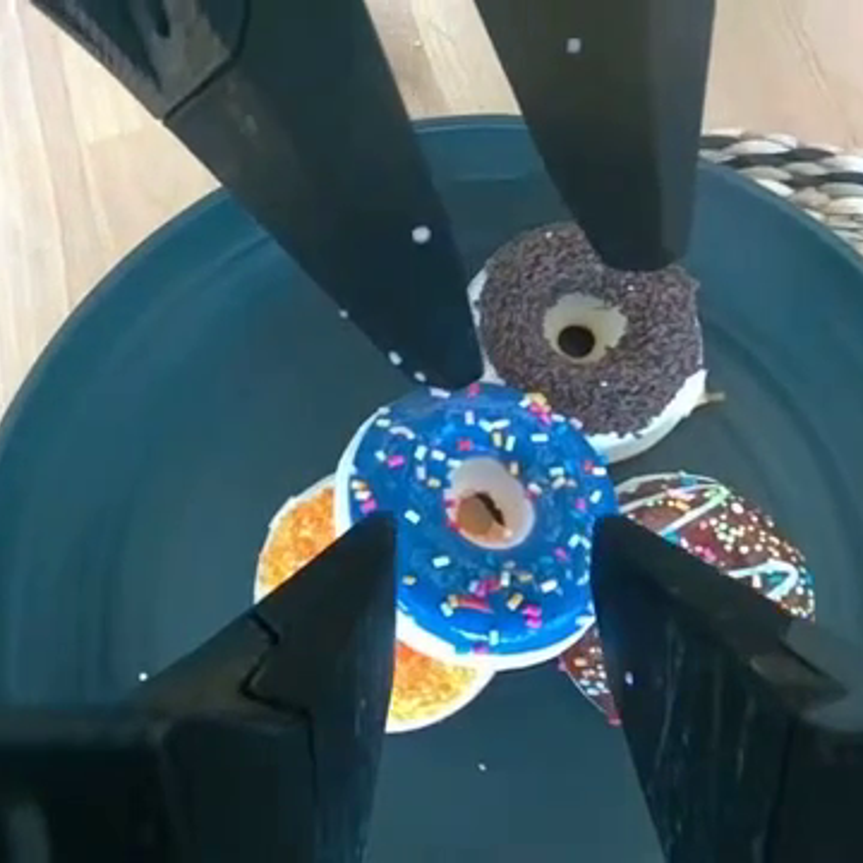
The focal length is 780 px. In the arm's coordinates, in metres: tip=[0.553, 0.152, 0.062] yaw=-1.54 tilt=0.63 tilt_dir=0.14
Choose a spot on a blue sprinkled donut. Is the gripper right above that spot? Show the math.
Blue sprinkled donut: pixel (466, 459)
Where the gripper would land: (504, 565)
Error right in the image ~ -0.005 m
Error up in the image ~ 0.018 m
Image right, in the arm's axes = (cos(yaw), sin(yaw)) = (cos(-1.54), sin(-1.54)) = (0.031, -1.000)
Image up, in the arm's axes = (-sin(yaw), cos(yaw)) = (1.000, 0.031)
Move = error right * image right + error up * image up = -0.005 * (0.031, -1.000) + 0.018 * (1.000, 0.031) = (0.018, 0.006) m
Target = tip + move = (0.553, 0.152) + (0.018, 0.006) = (0.571, 0.158) m
Length of the move = sqrt(0.018**2 + 0.006**2) = 0.019 m
Lined up (within 0.02 m)? 0.019 < 0.02, so yes
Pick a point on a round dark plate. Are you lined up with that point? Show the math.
Round dark plate: pixel (204, 384)
Where the gripper would land: (504, 565)
Error right in the image ~ -0.062 m
Error up in the image ~ 0.041 m
Image right, in the arm's axes = (cos(yaw), sin(yaw)) = (cos(-1.54), sin(-1.54)) = (0.031, -1.000)
Image up, in the arm's axes = (-sin(yaw), cos(yaw)) = (1.000, 0.031)
Move = error right * image right + error up * image up = -0.062 * (0.031, -1.000) + 0.041 * (1.000, 0.031) = (0.039, 0.063) m
Target = tip + move = (0.553, 0.152) + (0.039, 0.063) = (0.592, 0.215) m
Length of the move = sqrt(0.039**2 + 0.063**2) = 0.074 m
Lined up (within 0.02 m)? 0.074 >= 0.02, so no
